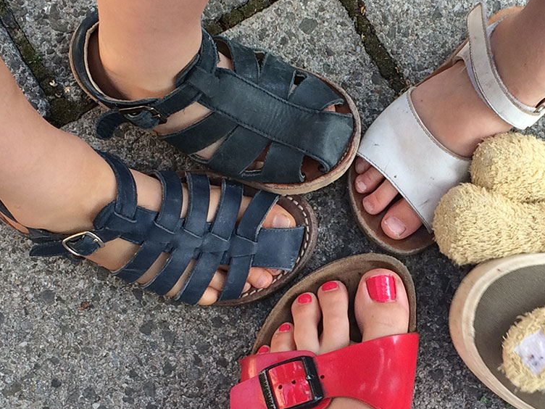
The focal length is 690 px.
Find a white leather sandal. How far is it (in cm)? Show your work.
Pixel: (425, 151)
Opposite edges: (369, 237), (519, 8)
Size in pixels = √((519 − 369)² + (237 − 8)²) = 274 px
Physical size ≈ 14.0 cm
Depth = focal length × physical size / size in pixels = 690 × 14.0 / 274 = 35.3 cm
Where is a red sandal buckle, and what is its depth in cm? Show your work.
Pixel: (291, 386)
Opposite edges: (264, 399), (317, 374)
Size in pixels = √((317 − 264)² + (399 − 374)²) = 59 px
Physical size ≈ 2.9 cm
Depth = focal length × physical size / size in pixels = 690 × 2.9 / 59 = 33.9 cm
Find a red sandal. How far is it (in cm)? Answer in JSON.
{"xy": [328, 373], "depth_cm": 34.4}
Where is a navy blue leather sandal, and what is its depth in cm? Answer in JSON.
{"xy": [189, 235], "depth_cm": 33.2}
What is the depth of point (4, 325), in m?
0.36
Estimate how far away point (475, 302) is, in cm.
33.8
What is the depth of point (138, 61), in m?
0.28
